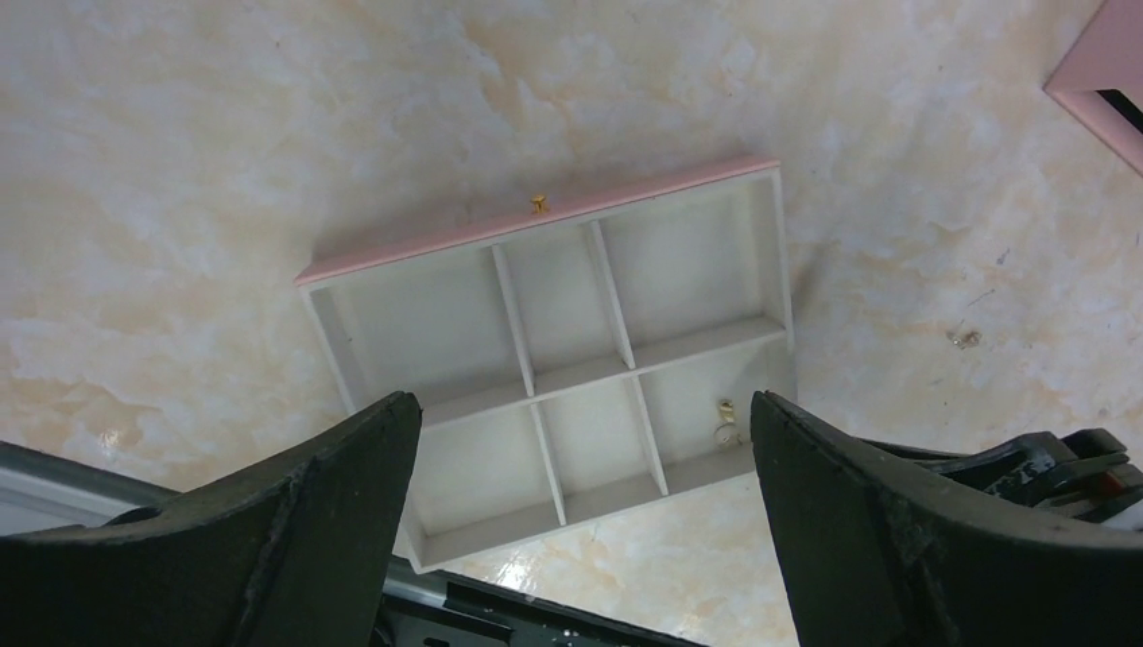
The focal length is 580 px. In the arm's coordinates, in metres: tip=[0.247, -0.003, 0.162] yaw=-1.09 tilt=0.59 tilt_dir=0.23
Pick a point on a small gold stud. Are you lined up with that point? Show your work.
Small gold stud: pixel (538, 205)
Spot straight below the gripper: (532, 277)
Error right in the picture ≈ 0.002 m
Error up in the picture ≈ 0.036 m
Picture right, in the arm's axes = (cos(yaw), sin(yaw)) = (cos(-1.09), sin(-1.09)) = (0.462, -0.887)
Picture up, in the arm's axes = (-sin(yaw), cos(yaw)) = (0.887, 0.462)
Move = error right * picture right + error up * picture up = 0.002 * (0.462, -0.887) + 0.036 * (0.887, 0.462) = (0.033, 0.015) m
Goal = tip + move = (0.247, -0.003) + (0.033, 0.015) = (0.280, 0.012) m
Length of the move = sqrt(0.033^2 + 0.015^2) = 0.036 m
Lined up (within 0.02 m)? 0.036 >= 0.02, so no
